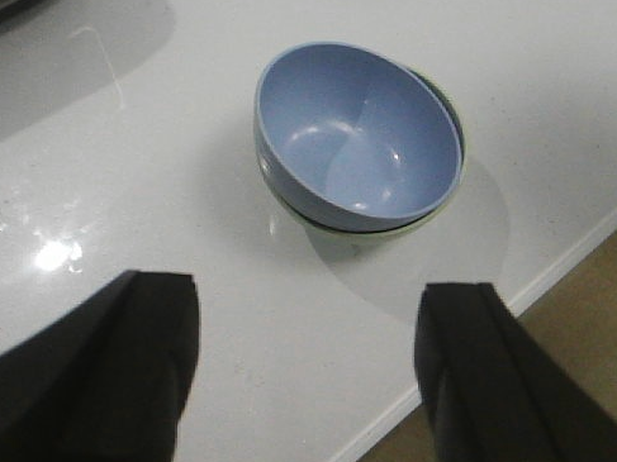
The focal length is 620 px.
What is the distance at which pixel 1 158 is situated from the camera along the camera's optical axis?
45.2 centimetres

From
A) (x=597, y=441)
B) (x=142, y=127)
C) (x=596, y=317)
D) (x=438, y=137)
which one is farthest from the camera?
(x=596, y=317)

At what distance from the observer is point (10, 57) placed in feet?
1.603

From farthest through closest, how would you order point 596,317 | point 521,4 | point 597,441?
point 596,317 → point 521,4 → point 597,441

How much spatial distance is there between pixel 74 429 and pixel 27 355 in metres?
0.012

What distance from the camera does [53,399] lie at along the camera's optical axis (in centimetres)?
8.0

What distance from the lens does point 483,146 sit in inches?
17.69

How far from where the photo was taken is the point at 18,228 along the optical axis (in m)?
0.430

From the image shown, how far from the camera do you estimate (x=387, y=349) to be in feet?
1.286

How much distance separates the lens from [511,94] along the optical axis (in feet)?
1.531

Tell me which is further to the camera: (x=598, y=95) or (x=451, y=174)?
(x=598, y=95)

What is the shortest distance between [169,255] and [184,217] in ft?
0.094

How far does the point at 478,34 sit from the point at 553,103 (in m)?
0.083

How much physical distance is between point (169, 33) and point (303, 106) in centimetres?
15.9

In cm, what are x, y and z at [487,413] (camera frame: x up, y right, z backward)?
(-2.3, 2.3, -8.2)

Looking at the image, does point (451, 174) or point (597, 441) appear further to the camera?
point (451, 174)

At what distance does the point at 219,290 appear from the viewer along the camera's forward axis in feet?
1.343

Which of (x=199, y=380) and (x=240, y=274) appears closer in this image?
(x=199, y=380)

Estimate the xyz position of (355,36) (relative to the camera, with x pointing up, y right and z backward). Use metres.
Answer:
(0.158, 0.038, -0.492)

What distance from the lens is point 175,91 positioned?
474 mm

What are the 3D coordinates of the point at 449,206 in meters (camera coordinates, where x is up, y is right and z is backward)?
(0.017, 0.098, -0.430)

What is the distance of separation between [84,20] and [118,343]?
1.558ft

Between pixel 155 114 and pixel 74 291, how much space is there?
0.467 feet
